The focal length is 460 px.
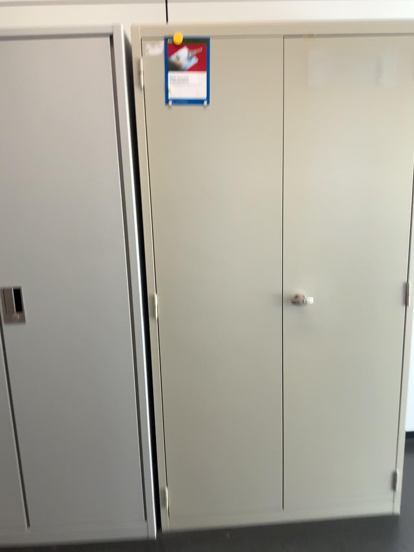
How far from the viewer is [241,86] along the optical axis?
155 centimetres

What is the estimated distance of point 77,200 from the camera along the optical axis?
61.5 inches

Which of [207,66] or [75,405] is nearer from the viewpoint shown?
[207,66]

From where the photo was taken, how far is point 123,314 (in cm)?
165

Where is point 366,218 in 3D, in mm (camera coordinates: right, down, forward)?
(577, -206, 1671)

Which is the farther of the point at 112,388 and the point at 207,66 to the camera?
the point at 112,388

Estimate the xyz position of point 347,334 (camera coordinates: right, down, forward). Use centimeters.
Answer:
(53, 23, 176)

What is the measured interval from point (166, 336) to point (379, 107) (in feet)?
3.64

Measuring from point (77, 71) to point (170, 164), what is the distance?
1.35 ft

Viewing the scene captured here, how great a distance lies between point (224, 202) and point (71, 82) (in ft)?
2.09

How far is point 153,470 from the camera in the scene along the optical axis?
1812 millimetres

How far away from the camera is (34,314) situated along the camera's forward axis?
164 cm

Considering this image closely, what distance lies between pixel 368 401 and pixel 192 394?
70 cm

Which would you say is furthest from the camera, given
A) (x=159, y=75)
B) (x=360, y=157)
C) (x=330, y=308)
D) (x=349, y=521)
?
(x=349, y=521)

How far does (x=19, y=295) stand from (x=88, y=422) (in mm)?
543

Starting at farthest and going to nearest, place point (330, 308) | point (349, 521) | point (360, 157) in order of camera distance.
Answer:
point (349, 521) > point (330, 308) > point (360, 157)

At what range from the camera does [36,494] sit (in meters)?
1.79

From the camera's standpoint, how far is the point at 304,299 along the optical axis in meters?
1.69

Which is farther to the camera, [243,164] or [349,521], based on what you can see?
[349,521]

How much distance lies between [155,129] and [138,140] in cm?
7

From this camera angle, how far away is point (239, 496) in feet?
6.15

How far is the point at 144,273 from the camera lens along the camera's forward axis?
166 cm

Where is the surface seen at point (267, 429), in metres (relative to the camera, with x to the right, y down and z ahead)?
(0.24, 0.61, 1.82)
